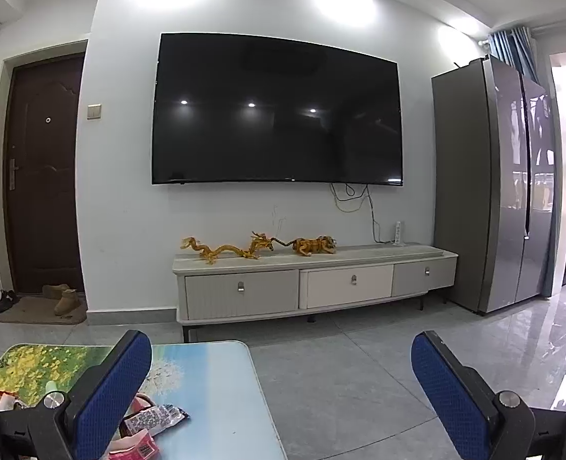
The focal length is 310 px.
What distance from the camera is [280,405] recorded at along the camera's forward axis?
102.7cm

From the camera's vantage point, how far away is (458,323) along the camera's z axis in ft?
5.51

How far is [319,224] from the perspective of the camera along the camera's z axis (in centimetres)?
190.3

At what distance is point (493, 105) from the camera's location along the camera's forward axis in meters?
1.52

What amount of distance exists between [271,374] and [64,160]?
2.14 meters

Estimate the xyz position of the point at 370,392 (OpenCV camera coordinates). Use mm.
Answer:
(358, 652, 1099)

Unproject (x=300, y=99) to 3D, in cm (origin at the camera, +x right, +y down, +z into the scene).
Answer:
(10.3, -76.7, 170.4)

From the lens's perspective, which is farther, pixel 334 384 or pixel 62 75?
pixel 62 75

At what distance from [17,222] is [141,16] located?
1.85 m

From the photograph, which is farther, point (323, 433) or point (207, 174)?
point (207, 174)

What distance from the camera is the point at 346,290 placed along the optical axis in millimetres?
1705

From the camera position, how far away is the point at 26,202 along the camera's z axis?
187.0 centimetres

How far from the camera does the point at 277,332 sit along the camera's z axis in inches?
65.63

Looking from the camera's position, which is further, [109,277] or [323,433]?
[109,277]

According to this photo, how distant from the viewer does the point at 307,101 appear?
1.72 metres

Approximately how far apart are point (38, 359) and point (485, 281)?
2.23 metres

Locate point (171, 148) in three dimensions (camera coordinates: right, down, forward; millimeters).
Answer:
(-590, -438, 1531)

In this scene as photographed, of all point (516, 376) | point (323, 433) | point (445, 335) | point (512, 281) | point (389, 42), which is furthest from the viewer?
point (389, 42)

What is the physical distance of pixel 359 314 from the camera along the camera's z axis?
6.255 feet

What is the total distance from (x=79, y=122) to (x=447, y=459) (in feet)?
7.55

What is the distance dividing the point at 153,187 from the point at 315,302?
3.598ft

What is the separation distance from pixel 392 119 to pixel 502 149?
76.2 centimetres

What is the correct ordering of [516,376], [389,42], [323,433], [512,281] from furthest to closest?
[389,42]
[512,281]
[516,376]
[323,433]
